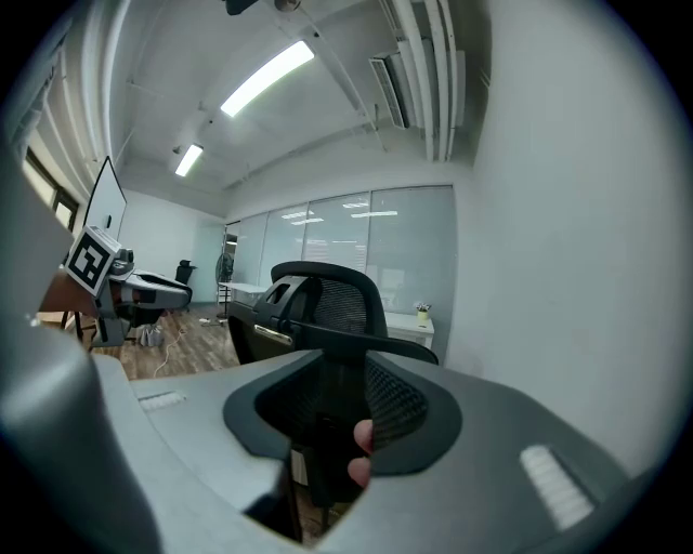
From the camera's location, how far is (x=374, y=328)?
32.7cm

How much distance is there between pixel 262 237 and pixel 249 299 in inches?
49.17

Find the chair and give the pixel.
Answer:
(330, 314)

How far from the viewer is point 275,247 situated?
2865 mm

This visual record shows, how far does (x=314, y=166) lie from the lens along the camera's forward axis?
8.477 ft

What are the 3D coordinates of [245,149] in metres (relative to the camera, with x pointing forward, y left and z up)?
(2.403, 1.902, 2.383)

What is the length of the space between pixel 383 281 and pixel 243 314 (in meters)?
1.796

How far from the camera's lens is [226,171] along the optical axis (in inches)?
118.51

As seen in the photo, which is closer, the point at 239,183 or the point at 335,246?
the point at 335,246

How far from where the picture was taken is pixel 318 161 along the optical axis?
2552mm

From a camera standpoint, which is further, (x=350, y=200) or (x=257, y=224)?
(x=257, y=224)

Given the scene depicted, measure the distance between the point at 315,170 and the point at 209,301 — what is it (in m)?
4.211

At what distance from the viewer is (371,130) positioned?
6.942ft

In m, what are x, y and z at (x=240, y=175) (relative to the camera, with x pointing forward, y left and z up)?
(3.210, 2.495, 2.371)

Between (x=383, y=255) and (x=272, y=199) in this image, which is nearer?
(x=383, y=255)

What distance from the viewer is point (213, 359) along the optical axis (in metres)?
1.497

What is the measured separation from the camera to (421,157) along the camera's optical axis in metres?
1.794

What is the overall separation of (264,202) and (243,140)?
51.74 inches
